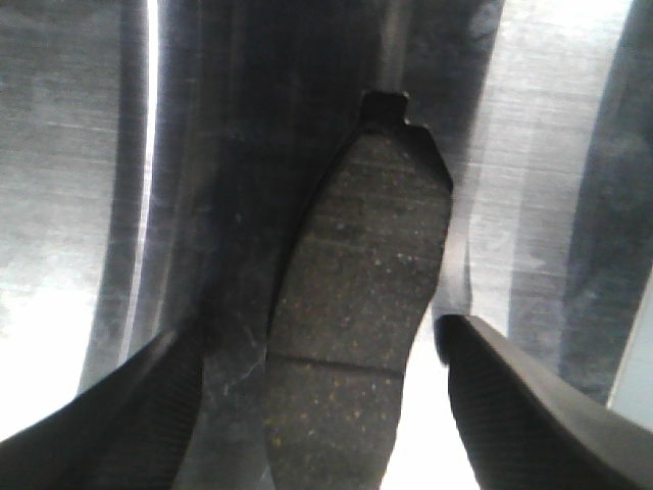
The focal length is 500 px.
What is the distance between the camera and the spot at pixel [115, 63], in cm?
Answer:
About 11.0 centimetres from the camera.
Need depth of the spot at pixel [379, 131] from the camera. (in cm)
Answer:
About 10.6 centimetres from the camera.
So how far is the spot at pixel [115, 63] from the spot at pixel [64, 147], in cm?
Answer:
About 2.3 centimetres, straight-line.
Distance of the spot at pixel [221, 61] relative to the spot at pixel [379, 131], in cm?
Answer:
3.7 centimetres or so.
What's the camera depth reading for the spot at pixel [64, 147], in cm?
Answer:
About 11.5 centimetres.
Looking at this photo, what's the depth of the spot at pixel [220, 107], in cm?
Answer:
Somewhere near 11.2 centimetres.
How far off is the spot at pixel [31, 303] from whoever took this picture, in cm?
Answer:
Close to 12.7 centimetres.
How far from the camera would you say the spot at pixel [168, 271] is, in cm?
Answer:
Looks like 12.4 centimetres.
